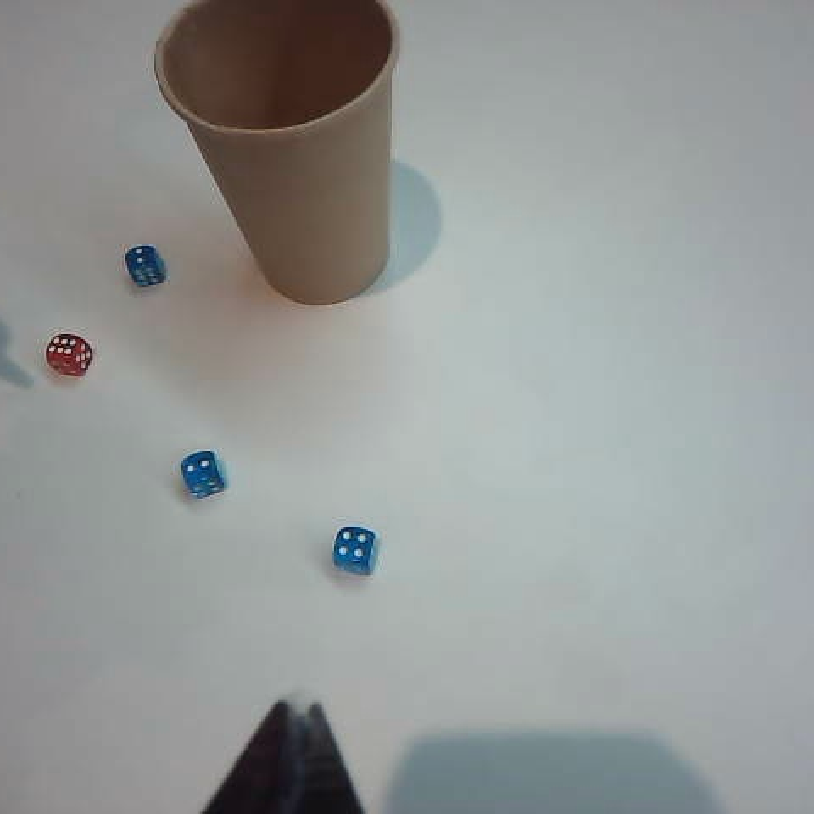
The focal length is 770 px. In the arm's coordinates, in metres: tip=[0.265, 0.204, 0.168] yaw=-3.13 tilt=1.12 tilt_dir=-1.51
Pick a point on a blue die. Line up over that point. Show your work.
Blue die: pixel (356, 543)
Where the gripper would land: (384, 810)
Gap right in the image ≈ -0.008 m
Gap up in the image ≈ 0.071 m
Image right, in the arm's axes = (cos(yaw), sin(yaw)) = (cos(-3.13), sin(-3.13)) = (-1.000, -0.012)
Image up, in the arm's axes = (-sin(yaw), cos(yaw)) = (0.012, -1.000)
Move = gap right × image right + gap up × image up = -0.008 × (-1.000, -0.012) + 0.071 × (0.012, -1.000) = (0.009, -0.071) m
Target = tip + move = (0.265, 0.204) + (0.009, -0.071) = (0.274, 0.133) m
Distance to move = √(0.009² + (-0.071)²) = 0.072 m
Lined up before the move (within 0.02 m)? 0.072 ≥ 0.02, so no
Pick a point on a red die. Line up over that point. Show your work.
Red die: pixel (66, 351)
Where the gripper would land: (384, 810)
Gap right in the image ≈ -0.118 m
Gap up in the image ≈ 0.148 m
Image right, in the arm's axes = (cos(yaw), sin(yaw)) = (cos(-3.13), sin(-3.13)) = (-1.000, -0.012)
Image up, in the arm's axes = (-sin(yaw), cos(yaw)) = (0.012, -1.000)
Move = gap right × image right + gap up × image up = -0.118 × (-1.000, -0.012) + 0.148 × (0.012, -1.000) = (0.120, -0.147) m
Target = tip + move = (0.265, 0.204) + (0.120, -0.147) = (0.385, 0.057) m
Distance to move = √(0.120² + (-0.147)²) = 0.190 m
Lined up before the move (within 0.02 m)? 0.190 ≥ 0.02, so no
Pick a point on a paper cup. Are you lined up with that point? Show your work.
Paper cup: pixel (278, 83)
Where the gripper would land: (384, 810)
Gap right in the image ≈ -0.034 m
Gap up in the image ≈ 0.222 m
Image right, in the arm's axes = (cos(yaw), sin(yaw)) = (cos(-3.13), sin(-3.13)) = (-1.000, -0.012)
Image up, in the arm's axes = (-sin(yaw), cos(yaw)) = (0.012, -1.000)
Move = gap right × image right + gap up × image up = -0.034 × (-1.000, -0.012) + 0.222 × (0.012, -1.000) = (0.037, -0.222) m
Target = tip + move = (0.265, 0.204) + (0.037, -0.222) = (0.302, -0.018) m
Distance to move = √(0.037² + (-0.222)²) = 0.225 m
Lined up (within 0.02 m)? 0.225 ≥ 0.02, so no
